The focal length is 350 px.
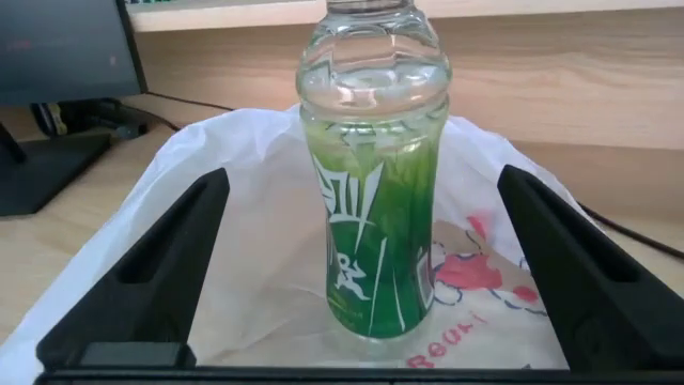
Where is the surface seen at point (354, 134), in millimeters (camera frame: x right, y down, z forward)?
(5, -21, 128)

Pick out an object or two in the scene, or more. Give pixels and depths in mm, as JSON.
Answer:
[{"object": "green bottle", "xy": [371, 203], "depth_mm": 148}]

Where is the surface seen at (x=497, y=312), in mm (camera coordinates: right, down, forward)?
(109, 84, 239)

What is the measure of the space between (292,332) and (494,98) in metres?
0.343

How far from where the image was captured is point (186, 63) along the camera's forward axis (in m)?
0.491

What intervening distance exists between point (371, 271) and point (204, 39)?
0.424 m

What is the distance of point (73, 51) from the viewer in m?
0.362

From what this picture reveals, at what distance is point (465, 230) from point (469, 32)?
23.1cm

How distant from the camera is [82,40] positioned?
1.176 ft

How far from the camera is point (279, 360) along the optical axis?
218 mm

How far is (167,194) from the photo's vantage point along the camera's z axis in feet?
0.544

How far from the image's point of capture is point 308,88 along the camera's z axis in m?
0.129

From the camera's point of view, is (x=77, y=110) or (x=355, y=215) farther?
(x=77, y=110)

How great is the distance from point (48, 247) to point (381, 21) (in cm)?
40.1

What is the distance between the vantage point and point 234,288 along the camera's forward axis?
22.3 centimetres

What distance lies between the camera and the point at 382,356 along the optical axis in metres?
0.225

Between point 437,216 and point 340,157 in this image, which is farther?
point 437,216

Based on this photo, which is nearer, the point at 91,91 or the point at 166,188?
the point at 166,188
